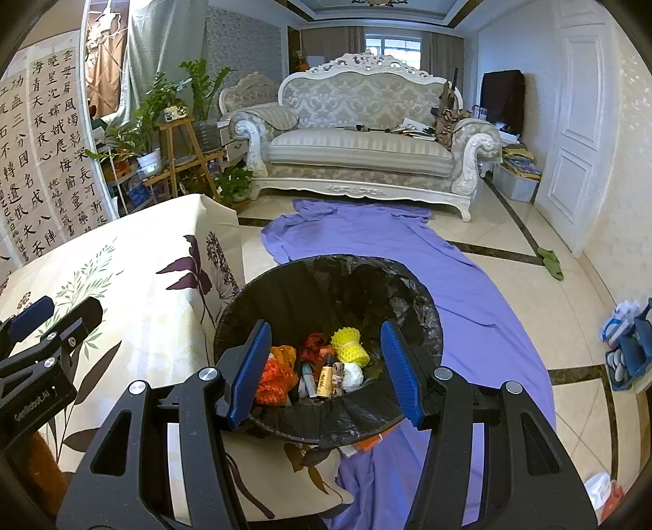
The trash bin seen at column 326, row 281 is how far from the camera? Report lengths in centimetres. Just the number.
40.0
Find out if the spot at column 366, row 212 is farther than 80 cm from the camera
yes
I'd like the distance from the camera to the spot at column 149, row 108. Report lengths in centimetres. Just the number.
96.7
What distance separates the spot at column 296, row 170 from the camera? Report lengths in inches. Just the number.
66.3
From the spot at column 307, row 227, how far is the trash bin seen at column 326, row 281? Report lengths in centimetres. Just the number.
116.1
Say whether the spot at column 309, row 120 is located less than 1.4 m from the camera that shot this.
no
